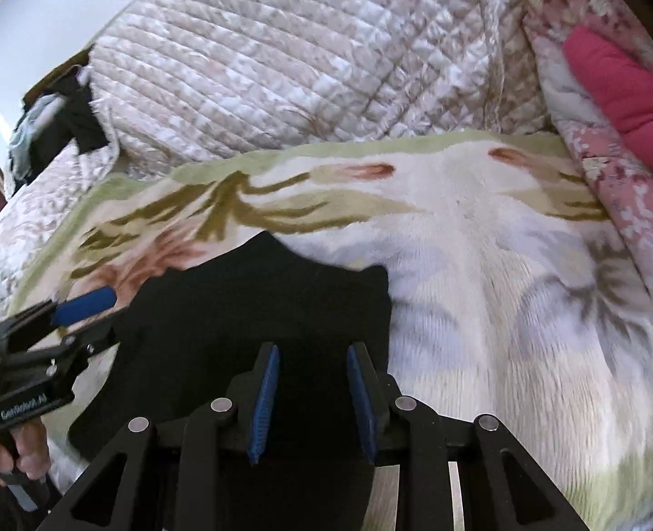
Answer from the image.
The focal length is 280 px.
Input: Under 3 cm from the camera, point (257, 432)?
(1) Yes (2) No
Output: (2) No
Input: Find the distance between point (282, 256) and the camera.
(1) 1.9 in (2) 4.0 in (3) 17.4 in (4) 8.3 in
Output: (4) 8.3 in
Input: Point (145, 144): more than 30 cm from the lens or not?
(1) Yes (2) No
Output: (1) Yes
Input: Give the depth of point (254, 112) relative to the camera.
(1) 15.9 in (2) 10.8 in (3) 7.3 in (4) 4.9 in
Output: (1) 15.9 in
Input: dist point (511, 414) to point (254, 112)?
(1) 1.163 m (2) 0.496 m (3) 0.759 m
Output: (2) 0.496 m
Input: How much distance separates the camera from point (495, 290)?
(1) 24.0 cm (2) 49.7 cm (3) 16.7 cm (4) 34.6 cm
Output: (3) 16.7 cm
